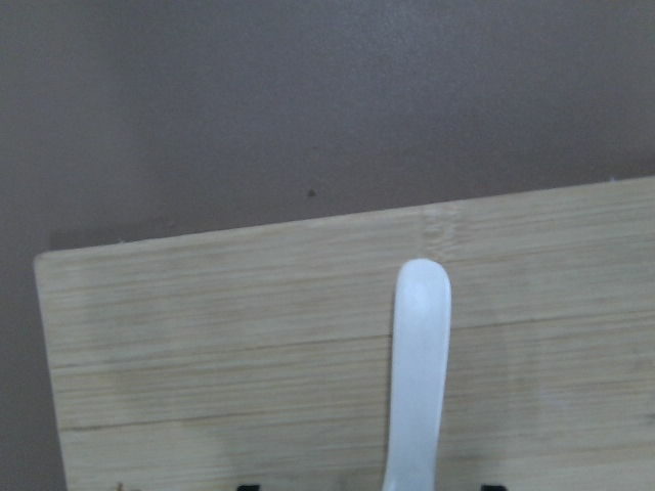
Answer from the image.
Operator: how much further back is the spot at (x=54, y=463) compared to the spot at (x=416, y=300)
[millimetres] Return JSON.
Robot: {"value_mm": 36}
Operator: What's the distance from my viewpoint to the spot at (x=364, y=442)? [millimetres] Return JSON.
Robot: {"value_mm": 159}
Operator: How far away does the spot at (x=549, y=18) sit from the point where this was shot? [millimetres] Return JSON.
Robot: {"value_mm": 166}
